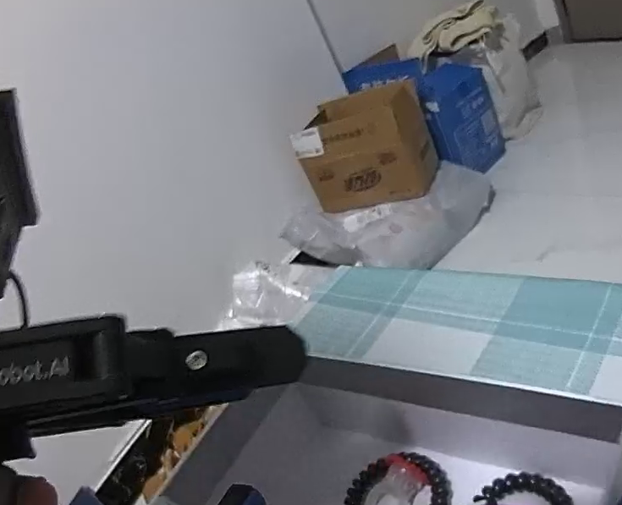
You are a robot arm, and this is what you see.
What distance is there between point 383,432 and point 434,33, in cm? 131.2
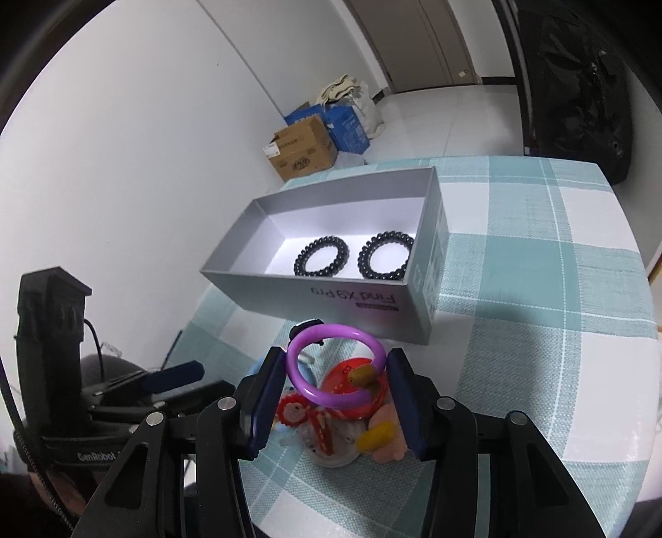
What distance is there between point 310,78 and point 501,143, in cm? 116.9
